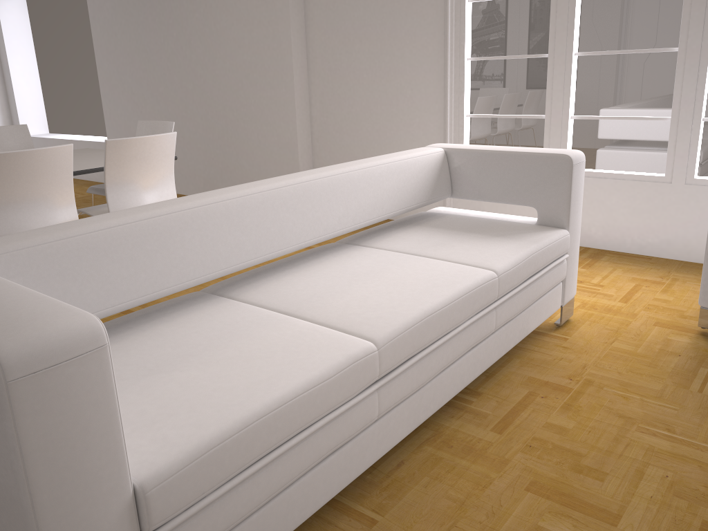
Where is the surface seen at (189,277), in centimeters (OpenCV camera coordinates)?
(-52, 8, 193)

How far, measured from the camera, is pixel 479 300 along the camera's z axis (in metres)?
2.17

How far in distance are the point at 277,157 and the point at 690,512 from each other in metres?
4.63

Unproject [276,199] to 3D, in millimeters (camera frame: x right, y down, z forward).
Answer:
(-282, -193, 2220)

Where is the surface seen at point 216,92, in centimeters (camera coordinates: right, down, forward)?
(-136, -158, 605)

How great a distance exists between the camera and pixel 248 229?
2.11 metres

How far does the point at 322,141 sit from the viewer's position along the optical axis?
559 cm

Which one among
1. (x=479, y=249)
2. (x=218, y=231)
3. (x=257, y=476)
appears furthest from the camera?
(x=479, y=249)

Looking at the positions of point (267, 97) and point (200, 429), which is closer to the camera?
point (200, 429)

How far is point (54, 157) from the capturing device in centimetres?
320

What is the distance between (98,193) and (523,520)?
12.7 ft

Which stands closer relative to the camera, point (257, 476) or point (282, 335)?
point (257, 476)

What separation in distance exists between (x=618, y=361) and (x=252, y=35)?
433 centimetres

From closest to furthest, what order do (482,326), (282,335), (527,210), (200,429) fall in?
(200,429)
(282,335)
(482,326)
(527,210)

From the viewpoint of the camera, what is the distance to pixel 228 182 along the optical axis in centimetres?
628

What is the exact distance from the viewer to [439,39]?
15.2 ft

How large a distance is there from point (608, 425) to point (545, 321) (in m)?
0.94

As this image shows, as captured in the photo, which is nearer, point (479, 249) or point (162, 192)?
point (479, 249)

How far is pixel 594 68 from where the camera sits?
13.2 feet

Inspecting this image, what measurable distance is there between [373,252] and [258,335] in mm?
885

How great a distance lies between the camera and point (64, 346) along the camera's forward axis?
100cm

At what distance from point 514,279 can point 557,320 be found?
2.58 ft

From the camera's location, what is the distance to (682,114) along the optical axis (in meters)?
3.73
